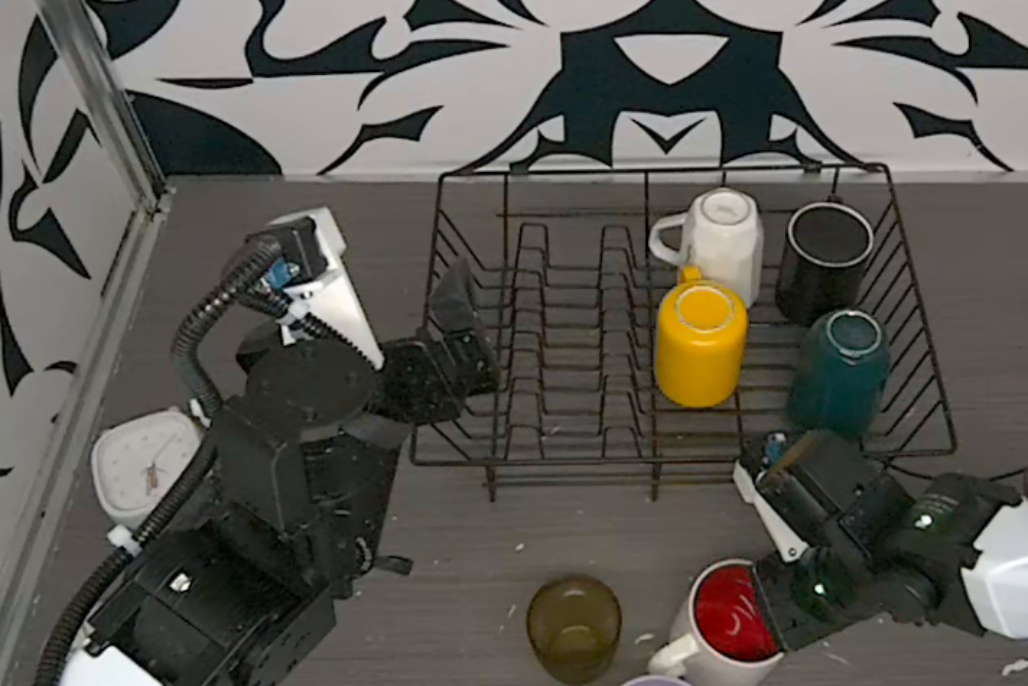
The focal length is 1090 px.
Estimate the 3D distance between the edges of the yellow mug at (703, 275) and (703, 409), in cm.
13.0
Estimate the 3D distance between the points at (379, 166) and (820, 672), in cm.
73.7
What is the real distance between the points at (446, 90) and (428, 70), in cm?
2.9
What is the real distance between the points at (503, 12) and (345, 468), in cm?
71.9
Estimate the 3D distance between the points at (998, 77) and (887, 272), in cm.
28.8
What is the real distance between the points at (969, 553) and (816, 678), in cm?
34.2
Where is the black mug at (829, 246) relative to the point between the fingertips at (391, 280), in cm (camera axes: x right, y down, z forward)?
33.9, -3.6, 32.5
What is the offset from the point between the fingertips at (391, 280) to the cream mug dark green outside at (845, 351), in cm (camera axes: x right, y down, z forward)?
33.4, 5.7, 22.7
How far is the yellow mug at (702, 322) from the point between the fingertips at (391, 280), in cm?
34.3
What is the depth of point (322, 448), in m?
0.485
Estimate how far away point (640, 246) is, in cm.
111.3
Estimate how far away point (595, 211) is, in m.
1.148
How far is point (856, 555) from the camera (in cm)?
66.1
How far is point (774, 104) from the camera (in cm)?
121.1
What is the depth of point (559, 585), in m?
0.846
